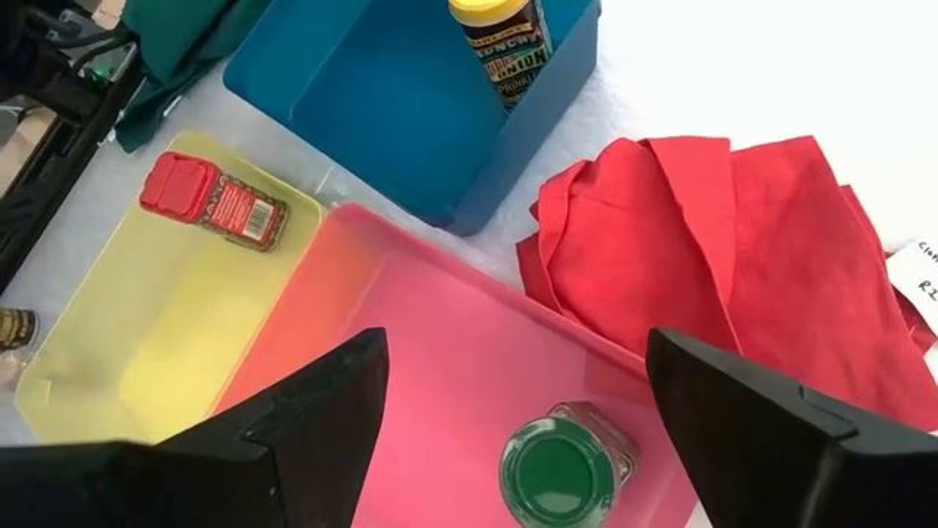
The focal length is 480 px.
Q: how far left-right is the red-lidded spice jar at (194, 195) relative to the hand
Give it in metres. A rough figure will do.
A: 0.21 metres to the left.
Q: Checking alignment with the green-lidded jar at (572, 455): does the arm go left or right?
A: Right.
Q: Say how far the tool tip is from the pink plastic tray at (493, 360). Give it in metres. A rough figure will do.
A: Roughly 0.21 metres.
Q: Advance the TCP 0.024 metres along its approach direction: would it remain short of the green-lidded jar at (572, 455)?
A: Yes.
Q: How far forward of the tool tip is the red-lidded spice jar at (194, 195), along the tool axis? Give it in metres. A rough figure will do.
A: Roughly 0.23 metres.
